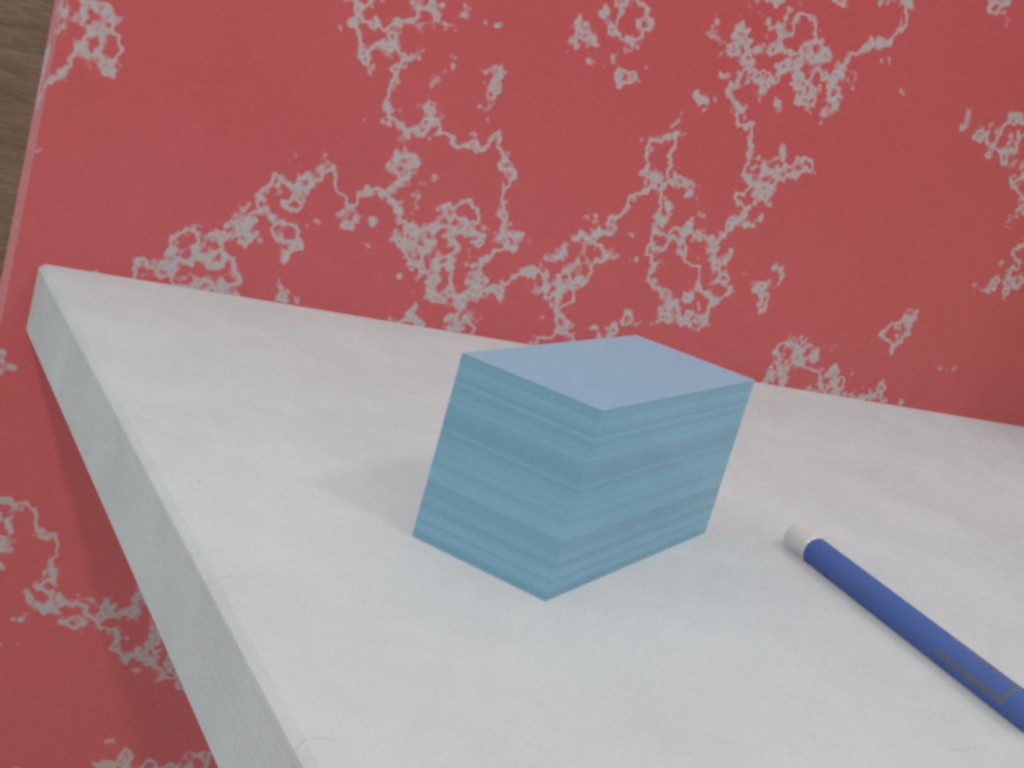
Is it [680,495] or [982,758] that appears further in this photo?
[680,495]

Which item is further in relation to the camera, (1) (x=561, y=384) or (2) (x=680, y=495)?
(2) (x=680, y=495)

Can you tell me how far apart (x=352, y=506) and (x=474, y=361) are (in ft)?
0.19

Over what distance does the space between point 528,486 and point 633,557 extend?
0.06 meters

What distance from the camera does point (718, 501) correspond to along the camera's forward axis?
1.661 ft

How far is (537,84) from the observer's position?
0.64 meters

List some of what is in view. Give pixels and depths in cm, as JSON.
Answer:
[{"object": "block", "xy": [578, 459], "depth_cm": 36.2}]

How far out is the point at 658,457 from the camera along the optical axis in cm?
40.4

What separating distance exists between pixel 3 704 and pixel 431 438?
0.885 feet

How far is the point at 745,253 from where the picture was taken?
0.71 metres

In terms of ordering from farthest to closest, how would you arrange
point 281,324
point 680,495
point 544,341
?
point 544,341 → point 281,324 → point 680,495

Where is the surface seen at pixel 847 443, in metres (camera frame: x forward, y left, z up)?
(0.660, -0.155, -0.027)

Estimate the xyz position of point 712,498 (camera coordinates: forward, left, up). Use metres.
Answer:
(0.459, -0.065, -0.037)

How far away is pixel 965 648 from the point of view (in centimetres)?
39.7

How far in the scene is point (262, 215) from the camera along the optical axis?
0.60 metres

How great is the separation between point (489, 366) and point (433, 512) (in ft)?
0.14

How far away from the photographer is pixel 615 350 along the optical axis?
43.8 centimetres

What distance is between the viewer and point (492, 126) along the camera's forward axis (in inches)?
24.89
